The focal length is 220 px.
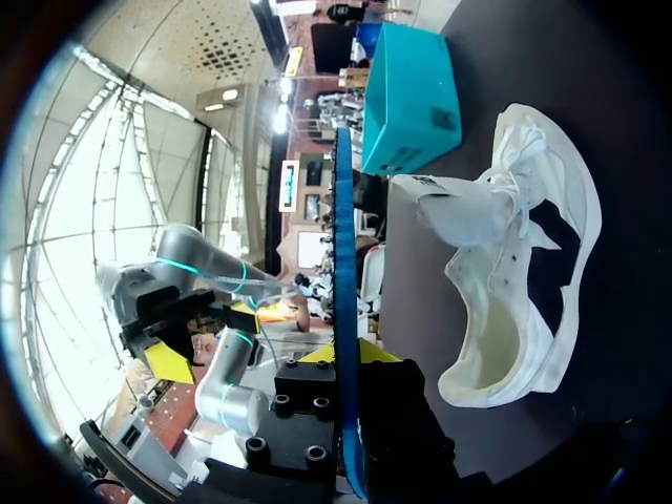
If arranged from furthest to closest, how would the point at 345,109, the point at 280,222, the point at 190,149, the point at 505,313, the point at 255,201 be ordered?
the point at 280,222, the point at 255,201, the point at 190,149, the point at 345,109, the point at 505,313

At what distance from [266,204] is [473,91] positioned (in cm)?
755.9

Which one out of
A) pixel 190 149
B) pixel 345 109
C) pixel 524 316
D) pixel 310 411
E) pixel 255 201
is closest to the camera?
pixel 310 411

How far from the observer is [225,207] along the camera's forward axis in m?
6.105

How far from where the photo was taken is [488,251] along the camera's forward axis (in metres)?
0.157

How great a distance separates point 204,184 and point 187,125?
1.962 m

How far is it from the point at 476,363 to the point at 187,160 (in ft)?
23.074

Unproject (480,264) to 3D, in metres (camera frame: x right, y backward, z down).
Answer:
(0.109, -0.164, 0.005)

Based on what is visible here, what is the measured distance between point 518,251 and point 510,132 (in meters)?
0.098

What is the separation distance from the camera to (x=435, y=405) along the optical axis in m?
0.361

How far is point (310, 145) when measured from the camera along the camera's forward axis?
20.857ft

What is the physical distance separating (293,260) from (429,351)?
7269mm

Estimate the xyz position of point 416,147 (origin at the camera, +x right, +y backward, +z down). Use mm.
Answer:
(127, -378, -215)

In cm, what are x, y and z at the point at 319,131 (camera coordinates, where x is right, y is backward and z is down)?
(-97.8, -614.8, -400.9)

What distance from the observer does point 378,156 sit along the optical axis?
1.544 ft

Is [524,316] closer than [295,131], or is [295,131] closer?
[524,316]

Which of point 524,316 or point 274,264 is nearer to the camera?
point 524,316

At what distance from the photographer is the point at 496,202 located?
0.400 ft

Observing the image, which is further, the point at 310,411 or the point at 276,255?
the point at 276,255

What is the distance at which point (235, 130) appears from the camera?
5232 mm

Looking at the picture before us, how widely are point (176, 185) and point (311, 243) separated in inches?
179.34

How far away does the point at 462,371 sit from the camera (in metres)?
0.158

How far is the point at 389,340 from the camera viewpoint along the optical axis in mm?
785
